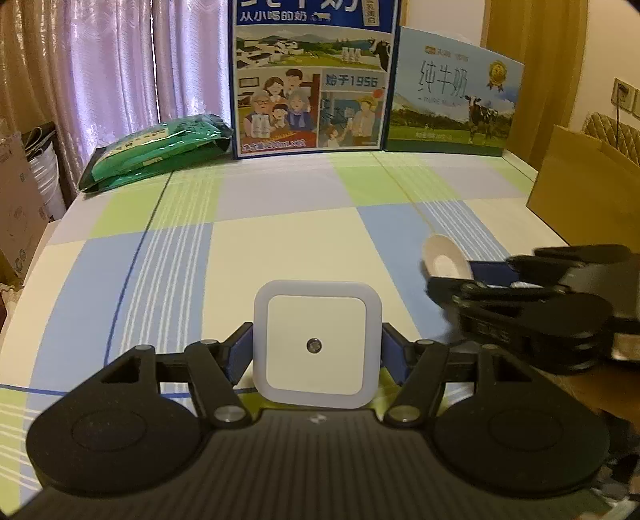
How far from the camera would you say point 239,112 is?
1.133 ft

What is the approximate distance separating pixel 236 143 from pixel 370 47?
225 mm

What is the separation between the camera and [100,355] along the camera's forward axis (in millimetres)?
160

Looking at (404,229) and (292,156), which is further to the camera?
(292,156)

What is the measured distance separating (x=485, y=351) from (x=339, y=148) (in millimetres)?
383

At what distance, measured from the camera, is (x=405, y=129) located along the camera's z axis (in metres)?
0.418

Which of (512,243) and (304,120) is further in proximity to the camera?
(304,120)

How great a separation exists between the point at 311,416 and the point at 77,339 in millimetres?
211

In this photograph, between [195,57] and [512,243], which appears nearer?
[512,243]

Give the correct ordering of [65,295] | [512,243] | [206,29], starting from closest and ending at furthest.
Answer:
[65,295] → [512,243] → [206,29]

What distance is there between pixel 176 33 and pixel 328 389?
52.75 inches

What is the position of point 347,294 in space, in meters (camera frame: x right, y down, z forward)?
(0.014, 0.018, 0.138)

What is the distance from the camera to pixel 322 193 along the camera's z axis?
32.8cm

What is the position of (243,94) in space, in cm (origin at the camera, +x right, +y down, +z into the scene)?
(-9.5, -20.4, 33.1)

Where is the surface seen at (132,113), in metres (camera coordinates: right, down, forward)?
(-0.805, -0.615, 1.002)

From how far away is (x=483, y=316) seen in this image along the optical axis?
13.5 centimetres

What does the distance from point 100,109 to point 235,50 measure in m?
1.130

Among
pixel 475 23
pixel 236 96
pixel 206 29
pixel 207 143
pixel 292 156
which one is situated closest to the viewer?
pixel 236 96

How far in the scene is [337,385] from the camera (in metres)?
0.128

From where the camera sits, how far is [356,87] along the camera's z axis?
361mm

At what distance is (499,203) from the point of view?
347 millimetres

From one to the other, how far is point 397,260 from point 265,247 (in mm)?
114

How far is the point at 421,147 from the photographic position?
444mm
